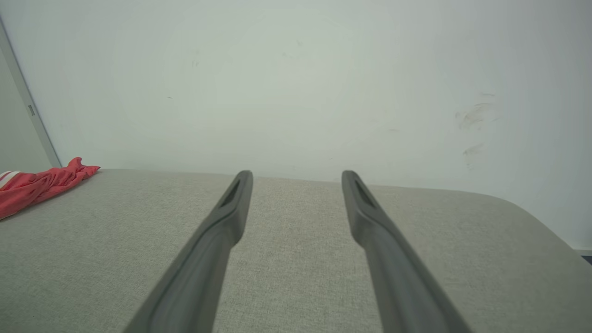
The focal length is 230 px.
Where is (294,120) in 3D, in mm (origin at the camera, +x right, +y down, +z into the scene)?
(-2, -125, 642)

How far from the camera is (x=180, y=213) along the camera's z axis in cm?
37.5

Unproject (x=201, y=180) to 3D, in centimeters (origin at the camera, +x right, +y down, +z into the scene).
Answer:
(-21.0, 3.7, 50.9)

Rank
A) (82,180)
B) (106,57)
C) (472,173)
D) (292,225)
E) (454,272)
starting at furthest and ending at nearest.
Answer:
(106,57)
(472,173)
(82,180)
(292,225)
(454,272)

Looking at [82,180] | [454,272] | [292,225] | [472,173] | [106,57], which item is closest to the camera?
[454,272]

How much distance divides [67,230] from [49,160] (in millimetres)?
826

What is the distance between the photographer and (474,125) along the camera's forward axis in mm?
560

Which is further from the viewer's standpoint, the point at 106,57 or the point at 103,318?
the point at 106,57

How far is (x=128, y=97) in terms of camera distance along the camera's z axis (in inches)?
28.18

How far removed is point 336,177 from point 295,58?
35.7 centimetres

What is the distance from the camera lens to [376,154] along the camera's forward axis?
0.636 m

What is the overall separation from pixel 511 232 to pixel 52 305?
60.6 centimetres

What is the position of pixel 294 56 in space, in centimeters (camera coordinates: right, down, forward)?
(-0.1, -27.6, 58.0)

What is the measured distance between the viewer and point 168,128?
0.732m

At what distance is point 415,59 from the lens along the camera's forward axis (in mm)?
531

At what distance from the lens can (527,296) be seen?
22.9 centimetres

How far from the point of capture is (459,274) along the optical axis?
0.258 m

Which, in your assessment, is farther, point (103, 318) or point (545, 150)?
point (545, 150)

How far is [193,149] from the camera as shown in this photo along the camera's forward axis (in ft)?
2.438

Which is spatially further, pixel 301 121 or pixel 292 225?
pixel 301 121

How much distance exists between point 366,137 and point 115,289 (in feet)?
1.943

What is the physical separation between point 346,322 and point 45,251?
0.417 metres

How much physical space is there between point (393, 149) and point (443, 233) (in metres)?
0.337
